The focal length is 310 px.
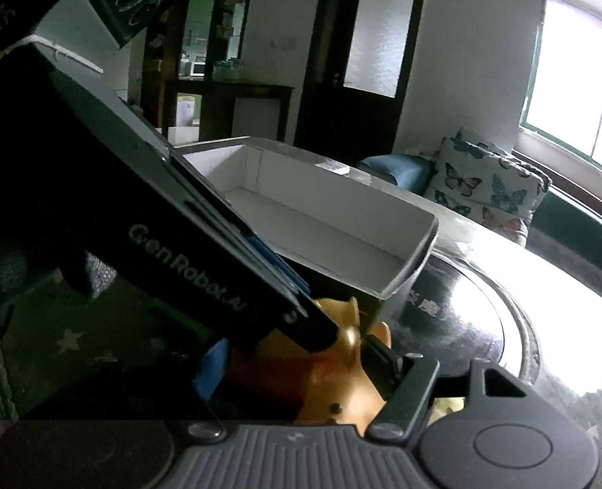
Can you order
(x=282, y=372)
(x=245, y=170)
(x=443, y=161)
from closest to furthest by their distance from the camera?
(x=282, y=372), (x=245, y=170), (x=443, y=161)

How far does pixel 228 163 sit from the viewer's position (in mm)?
402

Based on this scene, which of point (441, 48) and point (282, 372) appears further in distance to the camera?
point (441, 48)

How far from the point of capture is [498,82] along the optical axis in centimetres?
143.9

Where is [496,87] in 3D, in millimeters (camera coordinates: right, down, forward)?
(1200, -991, 1463)

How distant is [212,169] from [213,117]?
2.96 m

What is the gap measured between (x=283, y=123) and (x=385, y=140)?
903 mm

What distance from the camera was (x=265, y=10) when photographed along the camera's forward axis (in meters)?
2.23

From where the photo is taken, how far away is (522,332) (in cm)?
27.8

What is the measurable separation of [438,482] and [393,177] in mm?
1316

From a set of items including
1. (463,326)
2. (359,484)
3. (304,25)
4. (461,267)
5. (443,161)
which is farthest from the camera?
(304,25)

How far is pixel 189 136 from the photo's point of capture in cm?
348.5

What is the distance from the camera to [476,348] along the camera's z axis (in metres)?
0.25

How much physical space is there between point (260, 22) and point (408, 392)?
3.09 metres

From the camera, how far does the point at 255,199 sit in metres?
0.42

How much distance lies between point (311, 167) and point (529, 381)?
34.7 centimetres

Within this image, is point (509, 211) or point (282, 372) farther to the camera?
point (509, 211)

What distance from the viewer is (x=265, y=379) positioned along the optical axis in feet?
0.47

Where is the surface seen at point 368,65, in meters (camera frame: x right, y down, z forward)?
(0.558, -1.499, 2.239)

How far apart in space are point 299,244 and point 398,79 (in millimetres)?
2062

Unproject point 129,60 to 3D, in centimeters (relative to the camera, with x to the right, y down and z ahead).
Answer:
(-225.7, -250.6, 314.8)

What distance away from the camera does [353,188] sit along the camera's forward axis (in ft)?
1.20

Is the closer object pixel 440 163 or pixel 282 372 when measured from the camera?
pixel 282 372
